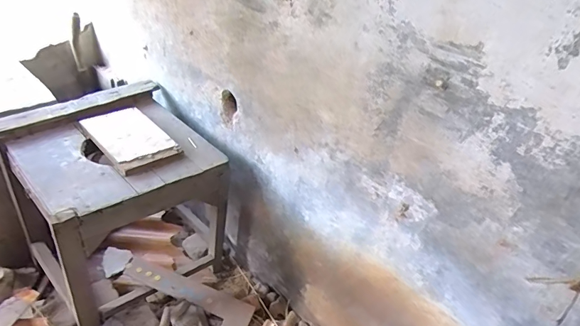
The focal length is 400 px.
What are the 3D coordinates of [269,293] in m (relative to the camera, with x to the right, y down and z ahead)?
(-0.062, 0.384, 1.174)

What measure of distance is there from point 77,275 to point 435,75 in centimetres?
85.8

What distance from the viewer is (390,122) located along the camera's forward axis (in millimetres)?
714

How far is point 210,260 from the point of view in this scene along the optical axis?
3.900 feet

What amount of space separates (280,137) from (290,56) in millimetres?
186

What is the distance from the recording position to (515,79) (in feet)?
1.807

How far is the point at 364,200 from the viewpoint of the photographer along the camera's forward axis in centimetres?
81.3

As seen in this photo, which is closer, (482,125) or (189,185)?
(482,125)

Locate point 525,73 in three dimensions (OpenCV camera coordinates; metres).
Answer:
(0.306, -0.116, 0.540)

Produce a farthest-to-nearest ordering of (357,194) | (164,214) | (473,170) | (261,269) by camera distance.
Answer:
(164,214) > (261,269) > (357,194) > (473,170)

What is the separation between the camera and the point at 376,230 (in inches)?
32.34

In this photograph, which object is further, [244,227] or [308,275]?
[244,227]

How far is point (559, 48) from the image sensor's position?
1.662 feet

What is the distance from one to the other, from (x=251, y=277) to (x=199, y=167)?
426 mm

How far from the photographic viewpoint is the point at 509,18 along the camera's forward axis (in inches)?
20.99

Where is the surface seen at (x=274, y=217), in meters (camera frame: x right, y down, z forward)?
(-0.040, 0.143, 1.053)

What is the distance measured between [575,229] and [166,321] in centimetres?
88.4

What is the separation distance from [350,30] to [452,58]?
7.13 inches

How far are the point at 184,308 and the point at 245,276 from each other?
19.8 cm

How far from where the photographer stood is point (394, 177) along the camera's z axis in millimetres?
741

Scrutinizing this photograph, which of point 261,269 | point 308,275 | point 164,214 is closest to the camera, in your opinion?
point 308,275

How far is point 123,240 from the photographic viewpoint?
1.250m

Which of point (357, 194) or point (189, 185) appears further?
point (189, 185)
